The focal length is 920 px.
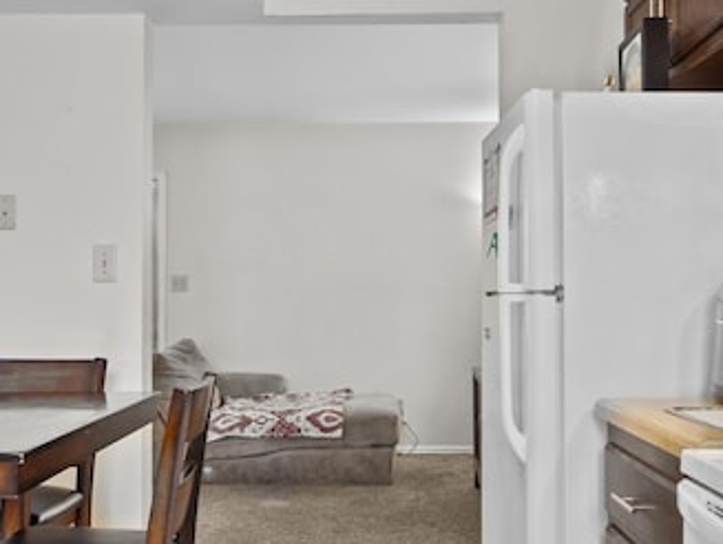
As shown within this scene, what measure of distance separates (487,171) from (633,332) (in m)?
0.72

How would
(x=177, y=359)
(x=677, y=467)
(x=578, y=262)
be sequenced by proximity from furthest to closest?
1. (x=177, y=359)
2. (x=578, y=262)
3. (x=677, y=467)

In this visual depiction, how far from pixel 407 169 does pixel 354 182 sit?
41 centimetres

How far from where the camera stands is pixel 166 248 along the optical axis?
6.91 metres

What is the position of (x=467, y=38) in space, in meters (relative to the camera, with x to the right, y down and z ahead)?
(0.53, -1.17, 4.71)

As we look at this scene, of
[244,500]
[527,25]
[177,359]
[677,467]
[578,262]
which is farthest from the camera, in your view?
[177,359]

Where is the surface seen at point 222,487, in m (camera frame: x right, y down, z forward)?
(-0.82, 1.27, 5.39)

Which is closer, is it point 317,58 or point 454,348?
point 317,58

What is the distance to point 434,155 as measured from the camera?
22.7 ft

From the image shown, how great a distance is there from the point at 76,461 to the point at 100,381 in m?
0.96

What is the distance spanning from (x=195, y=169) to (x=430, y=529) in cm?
362

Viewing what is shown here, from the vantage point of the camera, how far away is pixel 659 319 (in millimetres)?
2121

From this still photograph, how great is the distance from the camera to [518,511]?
2267mm

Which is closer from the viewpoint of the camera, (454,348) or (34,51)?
(34,51)

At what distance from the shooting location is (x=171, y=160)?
699 cm

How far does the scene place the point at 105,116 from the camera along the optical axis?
3.27m

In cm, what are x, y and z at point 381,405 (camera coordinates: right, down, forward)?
(12, 85, 581)

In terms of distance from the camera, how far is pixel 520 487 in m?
2.24

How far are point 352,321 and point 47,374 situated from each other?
4.33 meters

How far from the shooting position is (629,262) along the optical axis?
212 centimetres

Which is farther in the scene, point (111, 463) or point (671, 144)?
point (111, 463)

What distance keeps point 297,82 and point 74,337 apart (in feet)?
9.36

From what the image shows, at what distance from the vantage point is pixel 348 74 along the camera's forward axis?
5449 millimetres
